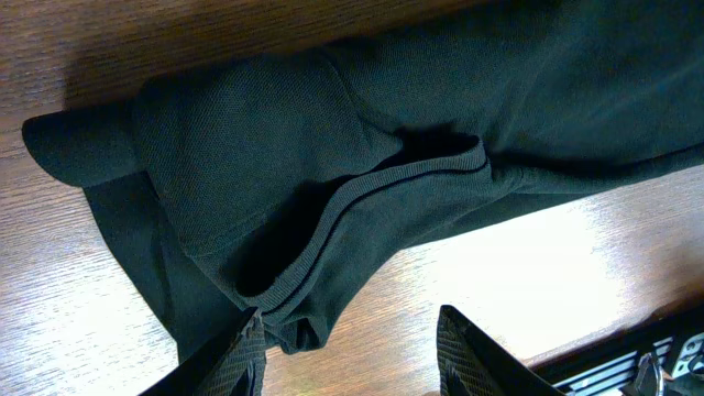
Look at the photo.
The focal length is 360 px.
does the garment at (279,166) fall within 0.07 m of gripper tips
Nope.
